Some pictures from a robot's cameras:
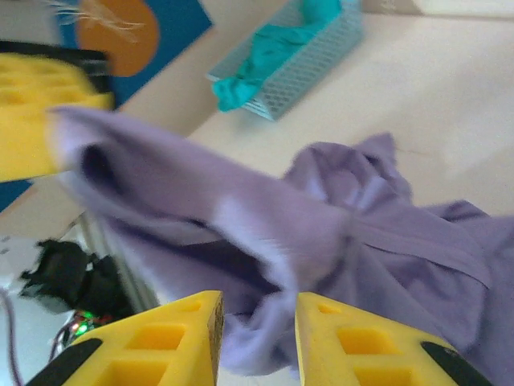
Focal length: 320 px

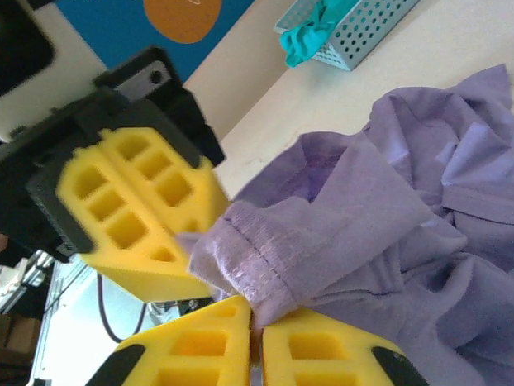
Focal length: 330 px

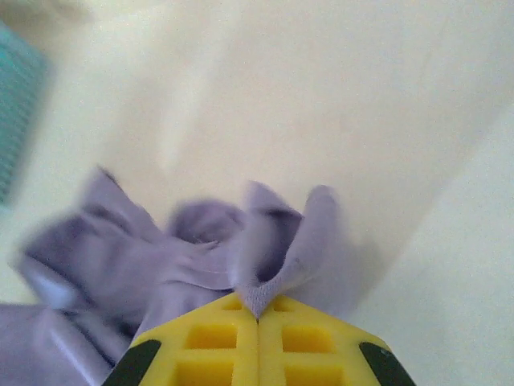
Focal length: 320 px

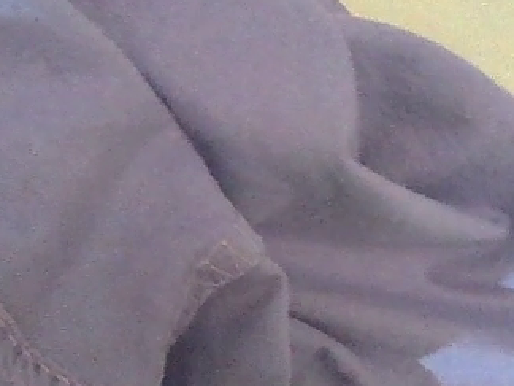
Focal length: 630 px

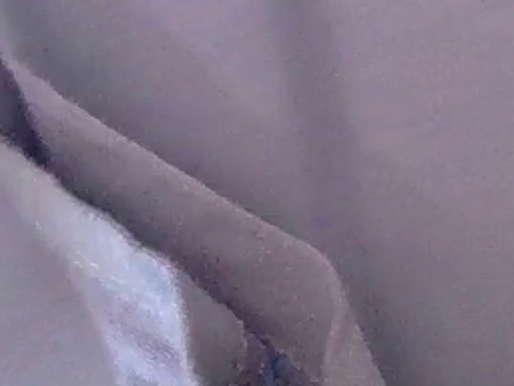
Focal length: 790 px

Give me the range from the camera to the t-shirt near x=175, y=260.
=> Depth: 12.0 cm.
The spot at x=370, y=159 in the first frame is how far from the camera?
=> Roughly 43.0 cm.
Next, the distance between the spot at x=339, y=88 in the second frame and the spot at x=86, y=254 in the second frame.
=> I'd say 53.1 cm.
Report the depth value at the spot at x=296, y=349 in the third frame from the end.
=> Around 7.3 cm.
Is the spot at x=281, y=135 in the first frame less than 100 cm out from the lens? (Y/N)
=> Y
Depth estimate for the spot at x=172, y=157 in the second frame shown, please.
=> It's 11.0 cm away.
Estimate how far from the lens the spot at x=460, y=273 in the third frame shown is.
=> 22.2 cm or so.
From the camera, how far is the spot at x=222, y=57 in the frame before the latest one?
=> Roughly 11.5 cm from the viewpoint.
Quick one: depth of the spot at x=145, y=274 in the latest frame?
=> It's 11.6 cm away.
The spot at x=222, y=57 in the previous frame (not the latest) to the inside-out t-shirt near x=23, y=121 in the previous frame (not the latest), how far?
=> About 4.2 cm, straight-line.
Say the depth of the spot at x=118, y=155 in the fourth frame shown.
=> 9.6 cm from the camera.
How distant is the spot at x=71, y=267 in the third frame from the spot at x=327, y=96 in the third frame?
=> 32.7 cm or so.
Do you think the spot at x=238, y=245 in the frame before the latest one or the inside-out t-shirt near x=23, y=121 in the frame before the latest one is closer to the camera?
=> That's the inside-out t-shirt near x=23, y=121 in the frame before the latest one.
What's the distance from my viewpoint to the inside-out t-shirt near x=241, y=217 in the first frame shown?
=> 10.8 cm, roughly.
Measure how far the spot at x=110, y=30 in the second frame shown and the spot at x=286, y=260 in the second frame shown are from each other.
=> Approximately 69.4 cm.
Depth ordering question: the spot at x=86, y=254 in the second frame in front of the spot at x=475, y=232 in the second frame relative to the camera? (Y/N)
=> Y
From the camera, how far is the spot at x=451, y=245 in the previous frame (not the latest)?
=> Close to 15.0 cm.
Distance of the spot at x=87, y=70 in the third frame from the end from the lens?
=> Close to 48.5 cm.
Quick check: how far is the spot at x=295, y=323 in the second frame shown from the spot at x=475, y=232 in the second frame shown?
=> The distance is about 25.1 cm.
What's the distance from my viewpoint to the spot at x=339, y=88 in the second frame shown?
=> Roughly 55.2 cm from the viewpoint.
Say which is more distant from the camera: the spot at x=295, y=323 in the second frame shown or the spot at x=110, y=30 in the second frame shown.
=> The spot at x=110, y=30 in the second frame shown is further away.
